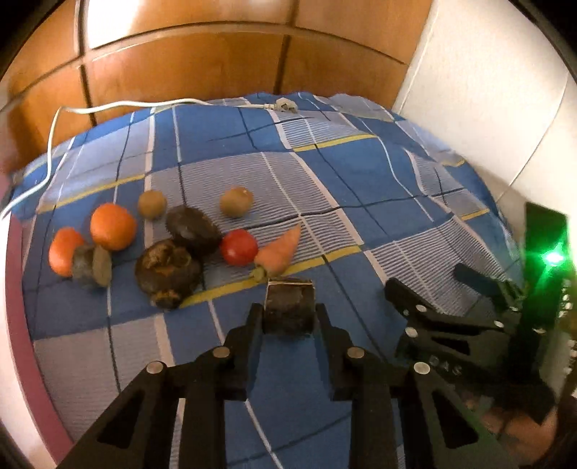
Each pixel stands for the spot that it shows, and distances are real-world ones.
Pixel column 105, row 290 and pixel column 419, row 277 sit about 26 cm from each other.
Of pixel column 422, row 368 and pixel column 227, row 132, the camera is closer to pixel column 422, row 368.
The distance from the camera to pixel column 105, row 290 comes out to 12 cm.
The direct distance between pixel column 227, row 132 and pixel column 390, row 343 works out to 30 cm.
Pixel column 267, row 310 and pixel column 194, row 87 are 42 cm apart.
